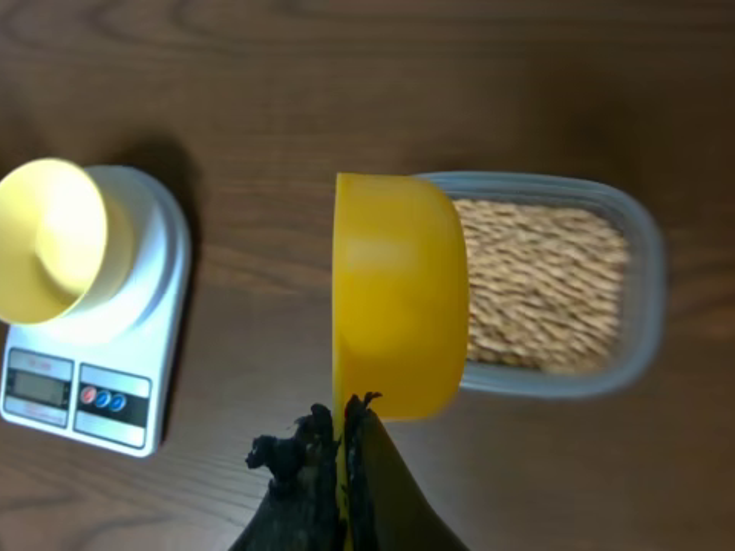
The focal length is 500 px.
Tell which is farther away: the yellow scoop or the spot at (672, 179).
spot at (672, 179)
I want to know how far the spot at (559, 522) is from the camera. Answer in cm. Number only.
32.3
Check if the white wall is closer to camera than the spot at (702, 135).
No white wall in this image
